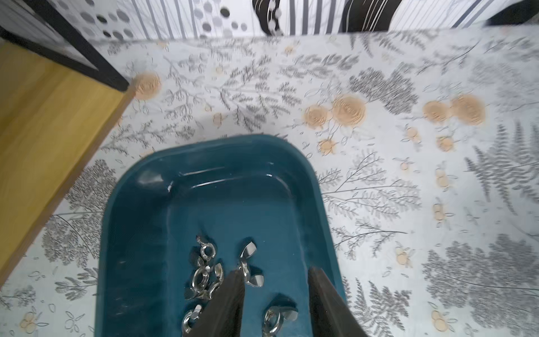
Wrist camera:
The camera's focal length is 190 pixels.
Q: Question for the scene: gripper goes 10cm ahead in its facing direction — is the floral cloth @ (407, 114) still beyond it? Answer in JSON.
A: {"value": true}
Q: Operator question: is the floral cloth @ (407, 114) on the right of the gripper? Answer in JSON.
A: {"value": true}
